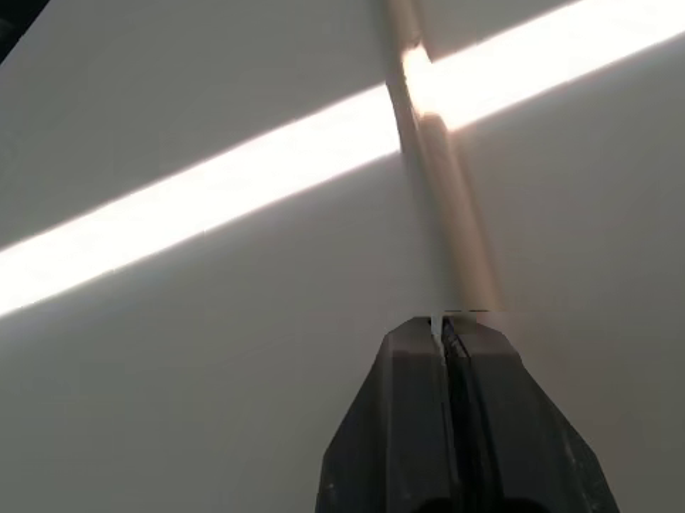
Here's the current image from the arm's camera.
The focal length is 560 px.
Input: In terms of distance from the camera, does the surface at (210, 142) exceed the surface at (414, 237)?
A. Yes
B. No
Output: A.
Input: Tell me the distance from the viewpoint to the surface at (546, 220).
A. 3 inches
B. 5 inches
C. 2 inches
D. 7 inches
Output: B.
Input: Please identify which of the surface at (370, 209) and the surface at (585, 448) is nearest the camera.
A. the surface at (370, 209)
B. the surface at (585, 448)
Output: B.
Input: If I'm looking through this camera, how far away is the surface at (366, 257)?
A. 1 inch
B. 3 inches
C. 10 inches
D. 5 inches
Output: D.
